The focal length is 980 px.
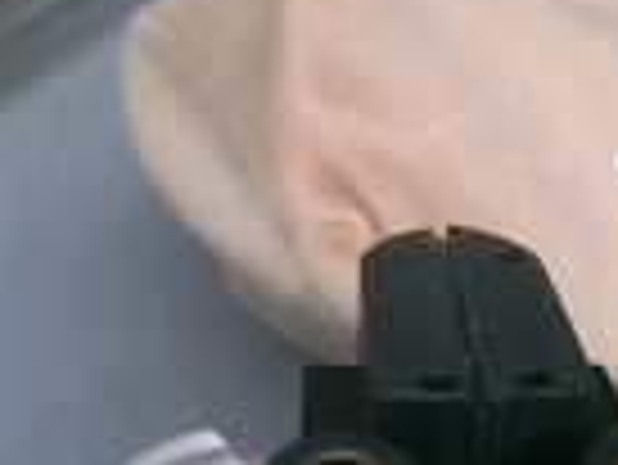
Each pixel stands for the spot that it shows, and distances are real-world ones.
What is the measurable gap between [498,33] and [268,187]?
0.046m

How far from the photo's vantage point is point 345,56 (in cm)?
13.5

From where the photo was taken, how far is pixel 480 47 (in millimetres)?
141

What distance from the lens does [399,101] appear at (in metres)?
0.134

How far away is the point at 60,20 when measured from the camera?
16.4 centimetres

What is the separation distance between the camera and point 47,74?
0.519 feet

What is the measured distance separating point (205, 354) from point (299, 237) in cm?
2.8

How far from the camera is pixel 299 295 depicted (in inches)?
4.34

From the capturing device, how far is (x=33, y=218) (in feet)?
0.473

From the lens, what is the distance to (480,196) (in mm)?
126

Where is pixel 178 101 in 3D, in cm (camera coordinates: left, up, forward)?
(1.6, 1.6, 12.0)

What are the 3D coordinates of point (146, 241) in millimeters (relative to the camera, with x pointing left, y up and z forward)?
(23, -1, 143)

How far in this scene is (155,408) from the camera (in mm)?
130

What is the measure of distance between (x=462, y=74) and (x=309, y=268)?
0.042m

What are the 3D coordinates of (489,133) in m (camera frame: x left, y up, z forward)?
(-0.025, 0.013, 0.133)
